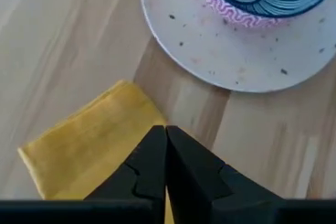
Question: The napkin @ 90,145, relative to the gripper: left side or right side?
Answer: Looks like left.

Question: How far ahead, along the approach direction, is the napkin @ 90,145 from the gripper fingers (centimetres)?
Answer: Close to 11.6 cm.

Question: As seen by the hand camera, should the hand move up or down to line up on the napkin @ 90,145?
Answer: It's down.

